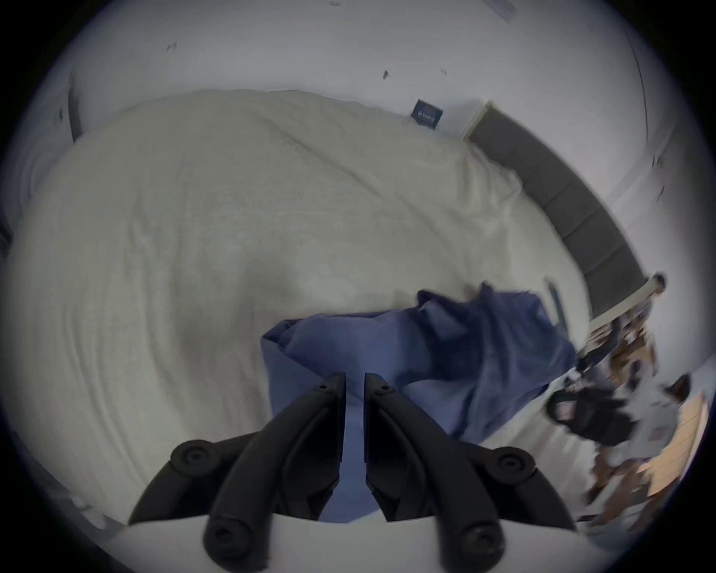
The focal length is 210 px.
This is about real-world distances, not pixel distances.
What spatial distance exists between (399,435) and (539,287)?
51.9 centimetres

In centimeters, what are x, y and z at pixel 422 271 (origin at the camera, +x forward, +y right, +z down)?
(25.8, 8.1, -2.0)

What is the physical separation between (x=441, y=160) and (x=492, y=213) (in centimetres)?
21.5

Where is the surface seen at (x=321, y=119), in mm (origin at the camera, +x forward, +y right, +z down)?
(422, -94, -426)

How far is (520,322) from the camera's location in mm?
234

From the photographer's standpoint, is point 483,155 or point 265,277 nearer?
point 265,277

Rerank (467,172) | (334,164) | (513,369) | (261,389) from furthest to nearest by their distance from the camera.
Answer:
(467,172) > (334,164) > (513,369) > (261,389)

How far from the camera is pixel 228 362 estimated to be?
0.14 m

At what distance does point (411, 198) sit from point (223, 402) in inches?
14.55

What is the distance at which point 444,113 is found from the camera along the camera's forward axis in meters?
0.85

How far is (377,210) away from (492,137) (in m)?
1.05

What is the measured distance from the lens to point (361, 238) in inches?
9.78

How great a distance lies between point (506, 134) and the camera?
0.69 m

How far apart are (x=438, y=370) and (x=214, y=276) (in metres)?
0.24

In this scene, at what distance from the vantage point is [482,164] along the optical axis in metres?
0.68

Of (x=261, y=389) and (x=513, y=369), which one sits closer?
(x=261, y=389)

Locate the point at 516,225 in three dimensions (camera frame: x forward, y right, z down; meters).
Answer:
(0.475, 0.449, -0.175)

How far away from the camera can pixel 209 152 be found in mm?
242

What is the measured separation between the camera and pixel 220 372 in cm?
13.5

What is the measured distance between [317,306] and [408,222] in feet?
0.62

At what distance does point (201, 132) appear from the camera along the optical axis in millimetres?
265

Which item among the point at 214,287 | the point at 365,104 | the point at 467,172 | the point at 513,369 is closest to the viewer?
the point at 214,287

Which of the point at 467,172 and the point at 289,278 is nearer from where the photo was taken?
the point at 289,278
